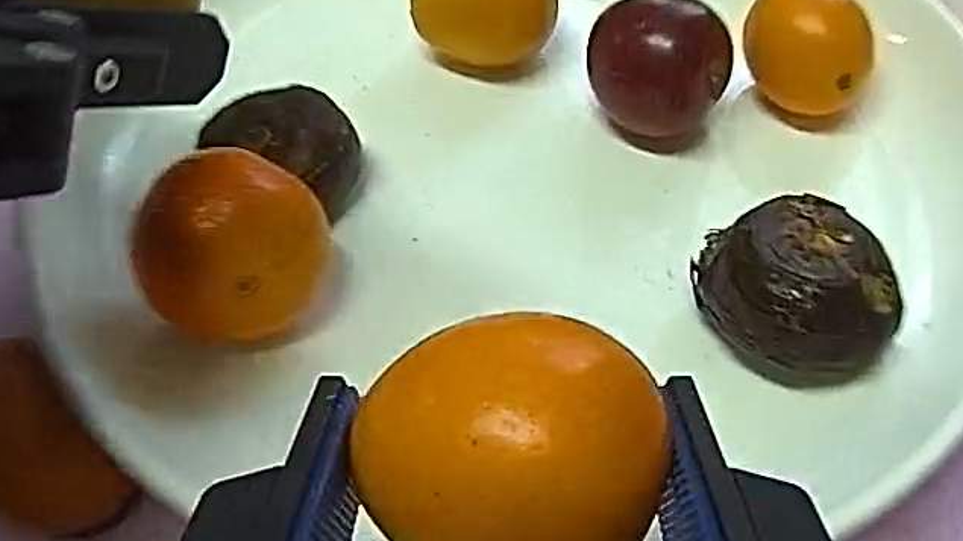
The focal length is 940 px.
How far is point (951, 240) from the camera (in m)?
0.212
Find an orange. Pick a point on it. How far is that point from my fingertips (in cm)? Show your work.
Where the fingertips would meet: at (517, 423), depth ≈ 12.9 cm
Orange: at (232, 243), depth ≈ 18.3 cm
Ahead = object depth − fingertip depth = 18.3 − 12.9 = 5.4 cm
Right of the fingertips ≈ -5.7 cm
Down from the fingertips ≈ -2.1 cm
Distance = √(ahead² + right² + down²) = √(5.4² + (-5.7)² + (-2.1)²) = 8.1 cm
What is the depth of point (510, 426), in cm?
9.5
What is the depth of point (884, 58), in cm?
25.5
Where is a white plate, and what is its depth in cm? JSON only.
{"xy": [945, 349], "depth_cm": 18.5}
